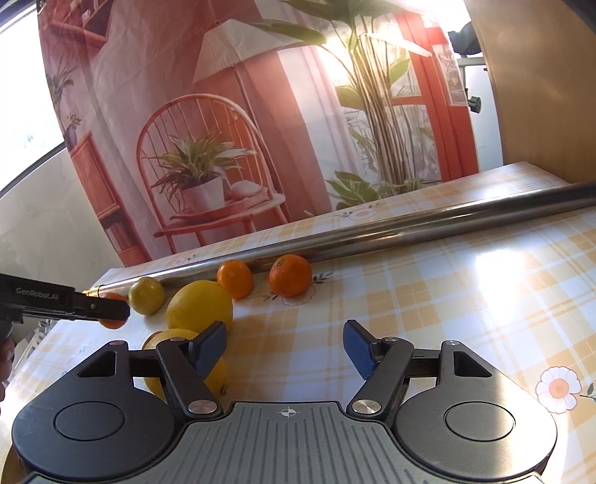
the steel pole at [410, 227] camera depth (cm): 24.7
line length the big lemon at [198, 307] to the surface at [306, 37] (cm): 61.1
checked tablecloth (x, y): [465, 298]
